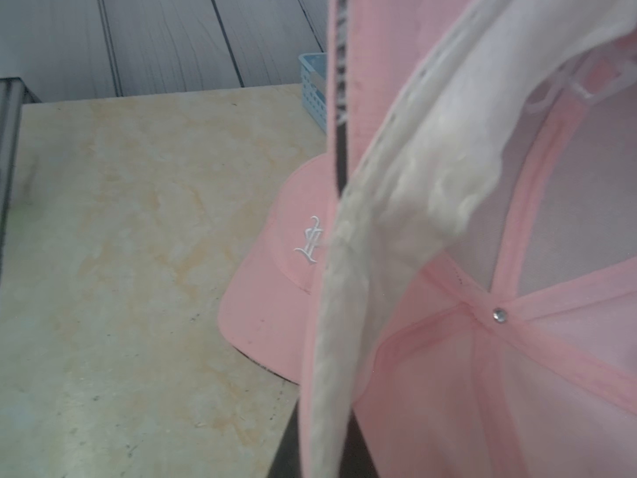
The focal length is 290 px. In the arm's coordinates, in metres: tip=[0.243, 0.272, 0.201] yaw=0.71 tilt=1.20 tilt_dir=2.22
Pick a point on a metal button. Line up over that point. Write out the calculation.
Metal button: pixel (501, 314)
Going straight down, the gripper lands at: (288, 467)
Gap right in the picture ≈ 0.119 m
Gap up in the picture ≈ 0.064 m
Picture right, in the arm's axes = (cos(yaw), sin(yaw)) = (cos(0.71), sin(0.71)) = (0.758, 0.652)
Picture up, in the arm's axes = (-sin(yaw), cos(yaw)) = (-0.652, 0.758)
Move = gap right × picture right + gap up × picture up = 0.119 × (0.758, 0.652) + 0.064 × (-0.652, 0.758) = (0.048, 0.126) m
Target = tip + move = (0.243, 0.272) + (0.048, 0.126) = (0.291, 0.398) m
Distance to move = √(0.048² + 0.126²) = 0.135 m
Lined up already (within 0.02 m)? 0.135 ≥ 0.02, so no
